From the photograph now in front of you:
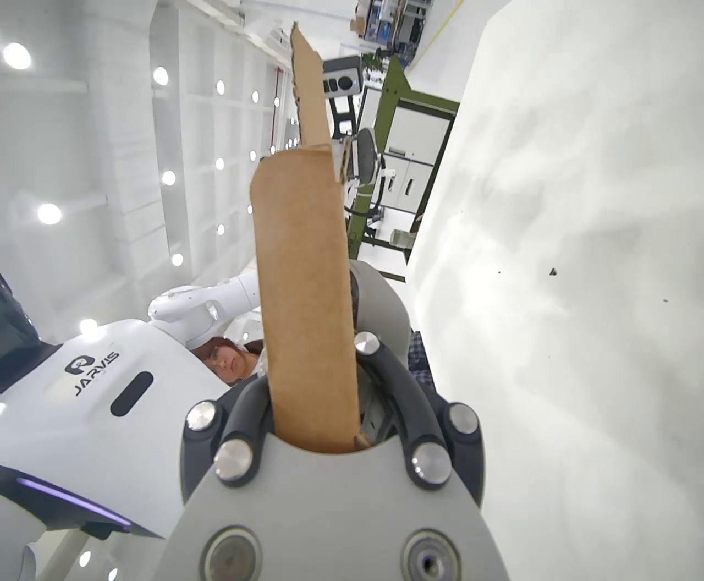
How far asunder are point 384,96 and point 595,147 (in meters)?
0.762

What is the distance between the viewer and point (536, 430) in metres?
0.215

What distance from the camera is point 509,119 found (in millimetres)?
349

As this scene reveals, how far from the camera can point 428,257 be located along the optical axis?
589 mm

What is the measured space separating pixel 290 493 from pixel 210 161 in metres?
6.111

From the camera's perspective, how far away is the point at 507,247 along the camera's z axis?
1.020ft

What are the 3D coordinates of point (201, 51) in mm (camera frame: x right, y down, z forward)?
(-2338, -3888, 4158)

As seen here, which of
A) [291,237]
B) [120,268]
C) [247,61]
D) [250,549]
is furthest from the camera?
[247,61]

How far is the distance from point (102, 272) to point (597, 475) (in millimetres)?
5358

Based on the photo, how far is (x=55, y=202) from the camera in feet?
10.169

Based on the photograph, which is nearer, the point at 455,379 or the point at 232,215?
the point at 455,379

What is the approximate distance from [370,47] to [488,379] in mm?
6523

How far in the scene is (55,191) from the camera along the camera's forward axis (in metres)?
3.067

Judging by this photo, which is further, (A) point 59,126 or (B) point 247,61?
(B) point 247,61

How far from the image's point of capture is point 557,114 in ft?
0.835

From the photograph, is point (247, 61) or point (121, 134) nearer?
point (121, 134)

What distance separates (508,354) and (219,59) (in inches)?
254.30

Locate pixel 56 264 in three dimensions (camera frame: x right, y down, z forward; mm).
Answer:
(-3758, -233, 3271)

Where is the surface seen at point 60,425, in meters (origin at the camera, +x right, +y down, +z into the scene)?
(-0.335, 0.172, 0.287)

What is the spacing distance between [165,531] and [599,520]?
0.479 metres

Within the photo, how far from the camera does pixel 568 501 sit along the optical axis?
6.56 inches

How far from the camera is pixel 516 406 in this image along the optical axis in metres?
0.244

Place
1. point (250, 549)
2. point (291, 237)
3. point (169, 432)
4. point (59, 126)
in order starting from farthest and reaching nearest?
point (59, 126)
point (169, 432)
point (291, 237)
point (250, 549)
